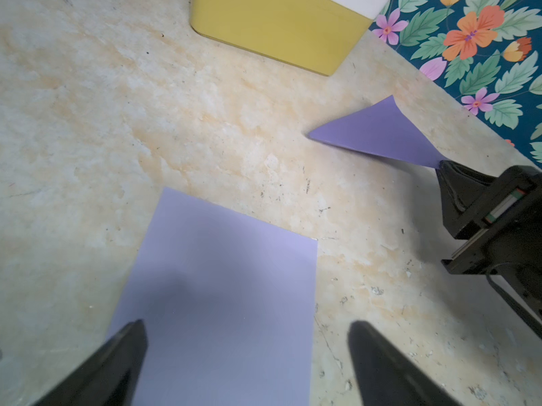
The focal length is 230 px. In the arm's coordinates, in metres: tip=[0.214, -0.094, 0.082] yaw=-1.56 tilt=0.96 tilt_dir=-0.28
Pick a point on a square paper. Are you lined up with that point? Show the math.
Square paper: at (219, 298)
Going straight down, the gripper lands at: (210, 325)
Error right in the image ≈ 0.005 m
Error up in the image ≈ 0.017 m
Image right, in the arm's axes = (cos(yaw), sin(yaw)) = (cos(-1.56), sin(-1.56)) = (0.011, -1.000)
Image up, in the arm's axes = (-sin(yaw), cos(yaw)) = (1.000, 0.011)
Move = error right × image right + error up × image up = 0.005 × (0.011, -1.000) + 0.017 × (1.000, 0.011) = (0.017, -0.005) m
New position = tip + move = (0.214, -0.094) + (0.017, -0.005) = (0.231, -0.099) m
Length of the move = √(0.017² + (-0.005)²) = 0.018 m
Lined up (within 0.02 m)? 0.018 < 0.02, so yes
